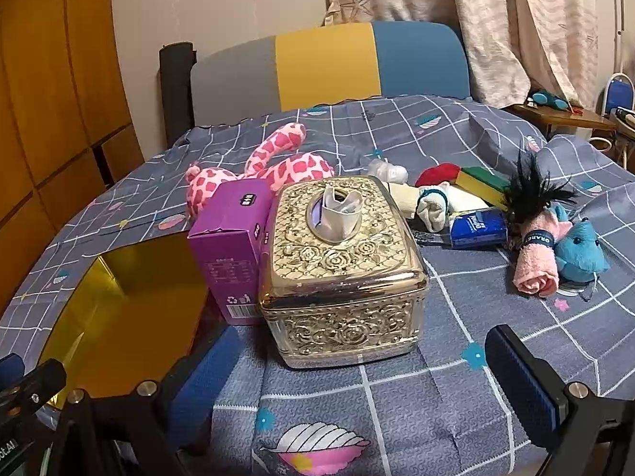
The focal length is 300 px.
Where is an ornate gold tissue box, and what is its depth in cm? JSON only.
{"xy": [344, 302], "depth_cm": 18.9}
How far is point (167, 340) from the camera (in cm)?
27.7
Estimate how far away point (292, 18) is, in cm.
101.4
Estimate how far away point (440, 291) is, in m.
0.304
